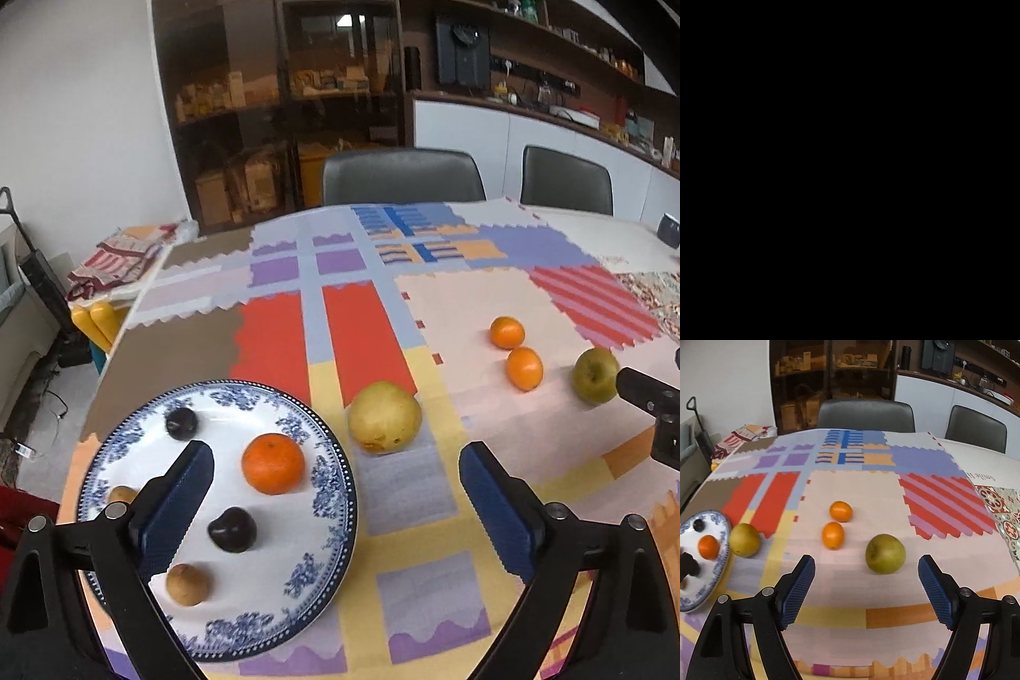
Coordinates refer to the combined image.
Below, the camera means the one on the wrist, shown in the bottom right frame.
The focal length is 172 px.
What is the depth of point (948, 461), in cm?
43.0
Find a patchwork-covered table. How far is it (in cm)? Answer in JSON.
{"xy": [836, 599], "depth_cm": 17.9}
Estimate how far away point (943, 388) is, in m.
0.789
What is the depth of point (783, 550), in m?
0.219
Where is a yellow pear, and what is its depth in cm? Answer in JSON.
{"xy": [744, 540], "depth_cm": 18.1}
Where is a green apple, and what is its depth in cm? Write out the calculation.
Pixel: (885, 553)
Edge pixels: (865, 553), (905, 553)
Size in the image = 905 - 865 = 40 px
Physical size ≈ 4.6 cm
Distance = focal length · physical size / size in the image = 172 · 4.6 / 40 = 19.8 cm
